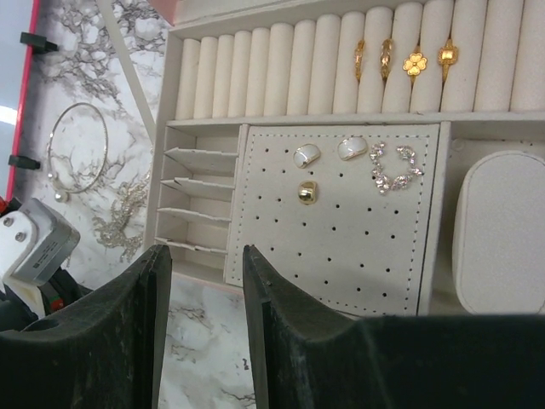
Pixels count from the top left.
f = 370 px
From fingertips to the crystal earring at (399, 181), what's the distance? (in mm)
roughly 101 millimetres

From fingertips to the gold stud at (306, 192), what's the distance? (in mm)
roughly 79 millimetres

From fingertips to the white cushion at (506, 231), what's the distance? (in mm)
roughly 122 millimetres

